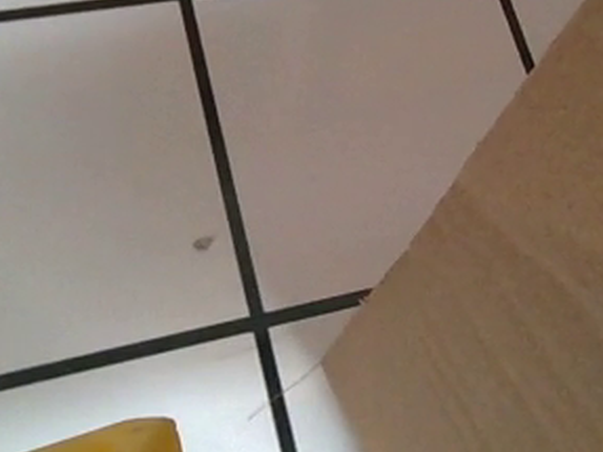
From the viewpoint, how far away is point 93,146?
0.748 ft

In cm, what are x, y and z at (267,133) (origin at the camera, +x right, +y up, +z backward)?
(-0.9, 2.6, -23.5)

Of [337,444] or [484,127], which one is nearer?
[337,444]

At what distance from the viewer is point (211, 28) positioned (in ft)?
0.797

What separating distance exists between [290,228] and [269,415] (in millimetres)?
49

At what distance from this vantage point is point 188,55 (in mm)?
240

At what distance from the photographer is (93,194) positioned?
0.736 feet

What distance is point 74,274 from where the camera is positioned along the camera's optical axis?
218 mm

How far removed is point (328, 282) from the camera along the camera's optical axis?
0.224 metres

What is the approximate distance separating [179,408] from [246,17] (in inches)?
4.43

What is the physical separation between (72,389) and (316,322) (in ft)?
0.202

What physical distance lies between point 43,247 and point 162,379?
0.046 meters

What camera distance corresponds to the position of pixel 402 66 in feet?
0.809

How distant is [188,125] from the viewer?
0.233 m

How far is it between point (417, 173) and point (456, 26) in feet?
0.172

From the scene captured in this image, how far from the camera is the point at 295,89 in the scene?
24.0cm

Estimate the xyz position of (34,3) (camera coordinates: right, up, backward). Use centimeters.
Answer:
(-7.5, 6.3, -23.9)

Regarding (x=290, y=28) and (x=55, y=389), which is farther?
(x=290, y=28)

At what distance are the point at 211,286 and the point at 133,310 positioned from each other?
20mm

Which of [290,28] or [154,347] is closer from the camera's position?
[154,347]

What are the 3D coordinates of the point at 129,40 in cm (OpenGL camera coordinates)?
(-4.9, 5.3, -23.9)
